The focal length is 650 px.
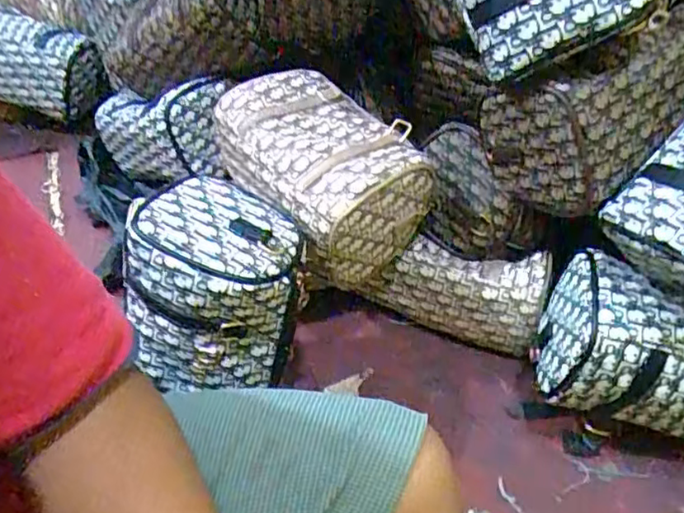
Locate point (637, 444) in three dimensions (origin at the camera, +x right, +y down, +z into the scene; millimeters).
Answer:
(291, 186, 636)

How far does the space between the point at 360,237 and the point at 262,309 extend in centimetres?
12.2

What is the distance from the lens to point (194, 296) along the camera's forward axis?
1.721ft

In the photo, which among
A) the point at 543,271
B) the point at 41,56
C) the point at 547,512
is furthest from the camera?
the point at 41,56

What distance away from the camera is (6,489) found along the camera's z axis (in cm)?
35.5

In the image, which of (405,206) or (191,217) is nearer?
(191,217)

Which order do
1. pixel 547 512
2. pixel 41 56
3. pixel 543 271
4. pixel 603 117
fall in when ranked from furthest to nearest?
1. pixel 41 56
2. pixel 543 271
3. pixel 547 512
4. pixel 603 117

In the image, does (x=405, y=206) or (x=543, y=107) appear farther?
(x=405, y=206)

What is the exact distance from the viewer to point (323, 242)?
60.4cm

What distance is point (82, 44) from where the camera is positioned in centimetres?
104.0

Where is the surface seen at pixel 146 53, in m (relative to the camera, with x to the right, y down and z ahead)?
(-0.251, -0.261, 0.830)

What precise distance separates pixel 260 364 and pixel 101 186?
45.5 cm

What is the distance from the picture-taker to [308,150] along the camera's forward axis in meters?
0.651

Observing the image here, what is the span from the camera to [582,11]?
0.519 metres

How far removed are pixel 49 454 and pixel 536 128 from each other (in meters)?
0.449

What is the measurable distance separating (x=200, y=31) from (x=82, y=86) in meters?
0.353

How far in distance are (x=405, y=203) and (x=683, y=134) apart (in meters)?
0.248

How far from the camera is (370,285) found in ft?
2.456

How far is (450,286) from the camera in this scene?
0.685 metres

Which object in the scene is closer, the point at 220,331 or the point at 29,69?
the point at 220,331

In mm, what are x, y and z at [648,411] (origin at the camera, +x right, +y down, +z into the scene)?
(273, 138, 575)

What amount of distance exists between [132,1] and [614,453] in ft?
2.822

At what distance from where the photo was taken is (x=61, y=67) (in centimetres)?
101.5
